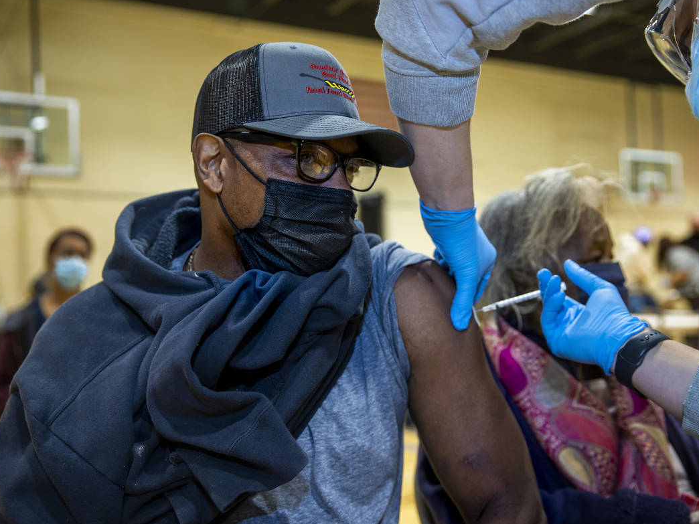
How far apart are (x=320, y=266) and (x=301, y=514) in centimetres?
40

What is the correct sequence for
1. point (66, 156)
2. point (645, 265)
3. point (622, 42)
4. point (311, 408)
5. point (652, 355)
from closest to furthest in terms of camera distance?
point (652, 355), point (311, 408), point (645, 265), point (66, 156), point (622, 42)

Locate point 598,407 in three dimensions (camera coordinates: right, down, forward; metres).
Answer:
(0.54, 0.32, 1.38)

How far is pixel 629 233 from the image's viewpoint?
9425mm

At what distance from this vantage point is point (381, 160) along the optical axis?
108 centimetres

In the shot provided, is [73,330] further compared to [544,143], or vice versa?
[544,143]

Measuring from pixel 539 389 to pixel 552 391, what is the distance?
28 millimetres

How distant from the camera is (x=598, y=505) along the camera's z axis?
119 centimetres

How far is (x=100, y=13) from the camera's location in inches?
288

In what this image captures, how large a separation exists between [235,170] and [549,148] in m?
9.37

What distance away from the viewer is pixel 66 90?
713cm

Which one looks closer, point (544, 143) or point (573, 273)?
point (573, 273)

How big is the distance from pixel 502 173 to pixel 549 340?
25.2ft

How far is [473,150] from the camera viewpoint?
0.98 m

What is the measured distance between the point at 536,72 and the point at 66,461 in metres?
10.00

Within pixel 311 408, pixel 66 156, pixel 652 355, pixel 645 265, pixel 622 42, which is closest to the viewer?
pixel 652 355

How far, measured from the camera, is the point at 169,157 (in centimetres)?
776

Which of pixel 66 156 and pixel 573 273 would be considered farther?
pixel 66 156

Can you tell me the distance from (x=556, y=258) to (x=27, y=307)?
288 centimetres

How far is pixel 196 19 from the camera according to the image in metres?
7.72

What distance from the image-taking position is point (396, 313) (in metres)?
1.10

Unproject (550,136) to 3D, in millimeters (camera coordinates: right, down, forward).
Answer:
(3135, -1967, 9853)

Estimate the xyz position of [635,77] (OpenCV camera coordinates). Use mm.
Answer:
(4371, -2822, 9605)
